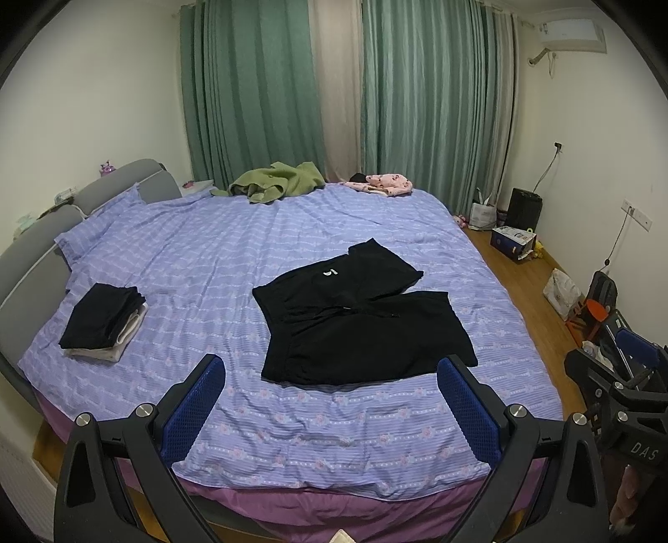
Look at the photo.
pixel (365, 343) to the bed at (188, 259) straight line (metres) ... 0.76
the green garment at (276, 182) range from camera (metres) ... 1.41
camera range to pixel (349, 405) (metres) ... 0.47
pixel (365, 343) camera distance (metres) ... 0.59
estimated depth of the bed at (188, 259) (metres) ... 0.90
